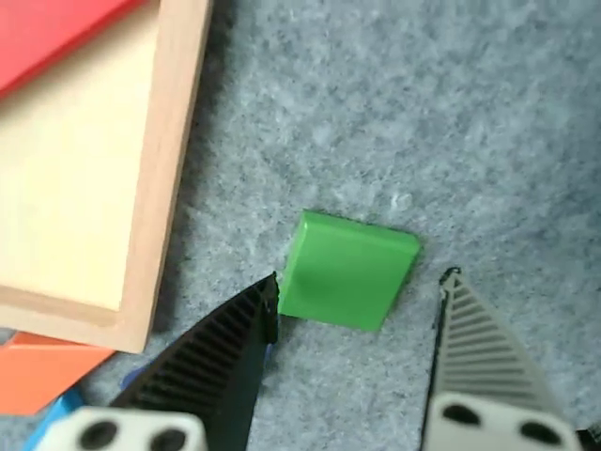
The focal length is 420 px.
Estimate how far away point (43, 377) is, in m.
0.146
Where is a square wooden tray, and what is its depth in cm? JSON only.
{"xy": [95, 132], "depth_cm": 11.2}
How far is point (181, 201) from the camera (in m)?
0.124
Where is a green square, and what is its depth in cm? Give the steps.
Pixel: (347, 268)
Edge pixels: (288, 261), (400, 286)
Size in the image = √((400 − 288)² + (286 − 261)²) = 115 px
True size ≈ 3.5 cm
Distance = focal length × true size / size in the image = 420 × 3.5 / 115 = 12.8 cm
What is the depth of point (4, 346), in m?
0.141
